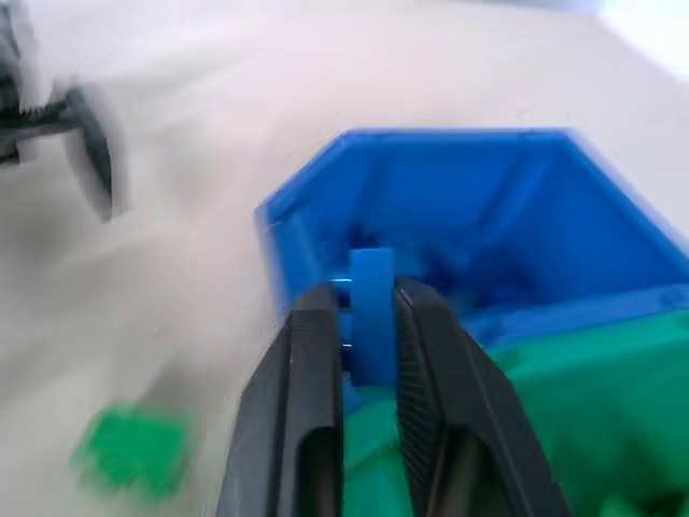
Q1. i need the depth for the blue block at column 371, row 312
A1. 0.086 meters

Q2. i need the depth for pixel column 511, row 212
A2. 0.269 meters

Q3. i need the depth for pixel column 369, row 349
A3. 0.084 meters

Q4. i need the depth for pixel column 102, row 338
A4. 0.210 meters

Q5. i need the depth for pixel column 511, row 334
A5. 0.145 meters

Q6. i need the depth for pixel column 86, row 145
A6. 0.196 meters

